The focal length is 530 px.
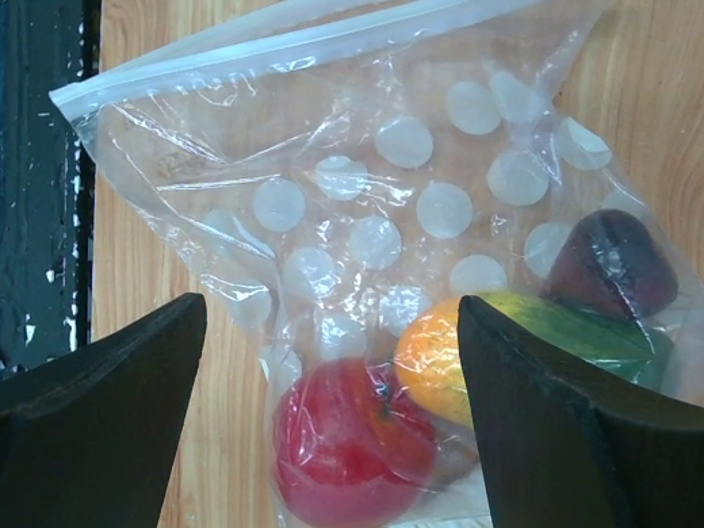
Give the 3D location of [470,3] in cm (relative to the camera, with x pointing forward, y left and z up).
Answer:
(18.4, -4.3, 9.4)

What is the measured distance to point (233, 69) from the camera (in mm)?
198

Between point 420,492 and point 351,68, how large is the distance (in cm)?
21.5

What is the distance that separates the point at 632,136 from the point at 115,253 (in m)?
0.30

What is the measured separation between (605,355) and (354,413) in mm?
107

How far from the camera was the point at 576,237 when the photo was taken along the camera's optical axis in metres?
0.24

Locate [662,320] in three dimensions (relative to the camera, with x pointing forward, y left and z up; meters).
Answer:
(0.218, -0.129, -0.023)

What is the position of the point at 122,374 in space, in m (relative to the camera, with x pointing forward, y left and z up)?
(0.098, 0.042, -0.020)

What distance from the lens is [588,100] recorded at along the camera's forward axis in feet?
0.84

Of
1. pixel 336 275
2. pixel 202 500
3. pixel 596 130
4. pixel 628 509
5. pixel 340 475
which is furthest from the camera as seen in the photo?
pixel 202 500

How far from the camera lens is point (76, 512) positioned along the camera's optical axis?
0.08 meters

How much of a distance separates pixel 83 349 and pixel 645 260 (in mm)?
210

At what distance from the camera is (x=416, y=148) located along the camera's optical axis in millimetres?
277

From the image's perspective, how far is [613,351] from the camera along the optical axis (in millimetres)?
212

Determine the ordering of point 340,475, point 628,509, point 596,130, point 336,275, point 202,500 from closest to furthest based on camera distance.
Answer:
point 628,509, point 340,475, point 596,130, point 336,275, point 202,500

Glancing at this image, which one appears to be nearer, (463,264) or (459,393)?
(459,393)

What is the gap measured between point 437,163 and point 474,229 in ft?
0.13

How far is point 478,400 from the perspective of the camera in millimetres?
129

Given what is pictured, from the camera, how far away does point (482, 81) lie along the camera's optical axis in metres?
0.27

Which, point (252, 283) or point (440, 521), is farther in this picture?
point (252, 283)

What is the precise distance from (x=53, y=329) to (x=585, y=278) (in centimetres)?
32.6

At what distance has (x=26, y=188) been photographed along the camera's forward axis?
34.4cm

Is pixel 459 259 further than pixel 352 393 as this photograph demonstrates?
Yes
